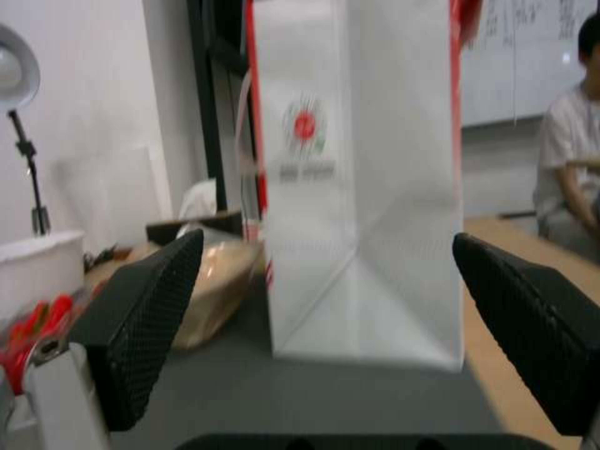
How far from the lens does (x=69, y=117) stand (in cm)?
87.3

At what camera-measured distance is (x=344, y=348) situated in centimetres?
33.1

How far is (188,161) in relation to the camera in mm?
964

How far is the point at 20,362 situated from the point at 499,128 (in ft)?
10.476

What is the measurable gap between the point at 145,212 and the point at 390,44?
782mm

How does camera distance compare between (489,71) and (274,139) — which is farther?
(489,71)

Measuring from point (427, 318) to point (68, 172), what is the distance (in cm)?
103.3

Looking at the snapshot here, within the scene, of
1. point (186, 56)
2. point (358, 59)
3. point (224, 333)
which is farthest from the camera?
point (186, 56)

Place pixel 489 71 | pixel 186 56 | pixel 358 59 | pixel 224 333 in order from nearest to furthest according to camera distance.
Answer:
pixel 358 59 < pixel 224 333 < pixel 186 56 < pixel 489 71

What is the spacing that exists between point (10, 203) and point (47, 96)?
29.3 cm

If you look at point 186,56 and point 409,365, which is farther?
point 186,56

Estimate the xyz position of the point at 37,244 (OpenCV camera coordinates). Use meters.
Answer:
(-0.621, 0.028, 0.708)

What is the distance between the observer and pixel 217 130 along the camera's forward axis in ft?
3.124

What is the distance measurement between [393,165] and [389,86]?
5.4 centimetres

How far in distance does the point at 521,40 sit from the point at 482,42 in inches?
10.77

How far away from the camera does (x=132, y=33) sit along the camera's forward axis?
81.9 cm

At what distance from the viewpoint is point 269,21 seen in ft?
0.979

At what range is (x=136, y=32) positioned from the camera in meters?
0.816

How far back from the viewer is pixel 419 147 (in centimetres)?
27.6

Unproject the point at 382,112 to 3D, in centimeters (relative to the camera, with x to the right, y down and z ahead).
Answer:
(7.5, -8.2, 28.5)

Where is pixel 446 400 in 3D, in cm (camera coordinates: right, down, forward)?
(12.4, 11.0, 25.9)

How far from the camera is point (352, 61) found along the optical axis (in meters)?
0.289
